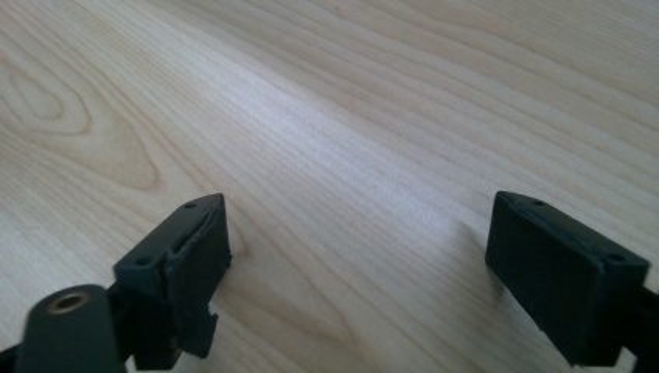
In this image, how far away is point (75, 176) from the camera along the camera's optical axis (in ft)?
0.375

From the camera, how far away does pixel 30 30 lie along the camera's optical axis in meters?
0.141

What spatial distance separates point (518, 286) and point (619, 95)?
10.0cm

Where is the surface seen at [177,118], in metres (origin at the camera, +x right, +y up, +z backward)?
(-0.055, 0.025, -0.123)

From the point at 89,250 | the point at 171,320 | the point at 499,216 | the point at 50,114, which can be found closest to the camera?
the point at 171,320

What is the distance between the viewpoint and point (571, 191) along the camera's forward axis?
112mm

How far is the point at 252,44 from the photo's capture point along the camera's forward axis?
0.137m

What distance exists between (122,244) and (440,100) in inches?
4.71

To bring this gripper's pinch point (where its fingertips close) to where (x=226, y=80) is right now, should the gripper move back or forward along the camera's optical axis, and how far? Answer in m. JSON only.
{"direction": "forward", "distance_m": 0.018}

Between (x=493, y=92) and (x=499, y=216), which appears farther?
(x=493, y=92)

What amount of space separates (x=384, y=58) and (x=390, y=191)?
0.188ft

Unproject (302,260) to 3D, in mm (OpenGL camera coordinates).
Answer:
(-8, -23, -103)

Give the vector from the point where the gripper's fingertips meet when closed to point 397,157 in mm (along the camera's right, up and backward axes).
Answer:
(15, 16, -4)

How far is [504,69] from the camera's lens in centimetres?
13.2

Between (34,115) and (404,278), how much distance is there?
14.4 cm

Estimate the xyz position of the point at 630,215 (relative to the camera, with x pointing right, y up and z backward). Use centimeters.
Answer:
(9.8, -0.9, -10.9)

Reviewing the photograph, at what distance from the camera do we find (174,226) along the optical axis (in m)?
0.071

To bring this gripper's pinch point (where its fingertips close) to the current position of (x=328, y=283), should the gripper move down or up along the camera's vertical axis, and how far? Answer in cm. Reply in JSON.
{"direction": "down", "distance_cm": 2.2}

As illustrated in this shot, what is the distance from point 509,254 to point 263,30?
0.123 meters

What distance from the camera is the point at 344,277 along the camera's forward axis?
0.332 ft

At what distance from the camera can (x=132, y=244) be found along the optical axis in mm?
105

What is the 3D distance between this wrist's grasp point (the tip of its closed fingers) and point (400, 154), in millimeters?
24

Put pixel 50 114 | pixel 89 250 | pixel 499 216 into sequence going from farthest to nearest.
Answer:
pixel 50 114 > pixel 89 250 > pixel 499 216

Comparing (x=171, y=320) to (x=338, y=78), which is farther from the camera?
(x=338, y=78)

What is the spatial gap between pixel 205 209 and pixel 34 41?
12.8 centimetres

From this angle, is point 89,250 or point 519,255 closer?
point 519,255

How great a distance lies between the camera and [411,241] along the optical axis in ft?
0.346
